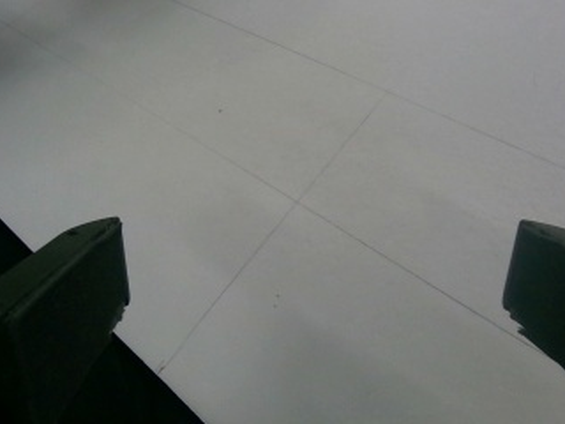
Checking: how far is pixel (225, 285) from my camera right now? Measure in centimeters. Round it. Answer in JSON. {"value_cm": 20}
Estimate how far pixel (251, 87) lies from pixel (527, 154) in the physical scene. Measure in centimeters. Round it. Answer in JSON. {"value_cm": 17}
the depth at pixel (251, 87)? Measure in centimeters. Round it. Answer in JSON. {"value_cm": 25}
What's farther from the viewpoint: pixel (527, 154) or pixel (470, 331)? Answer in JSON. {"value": "pixel (527, 154)"}
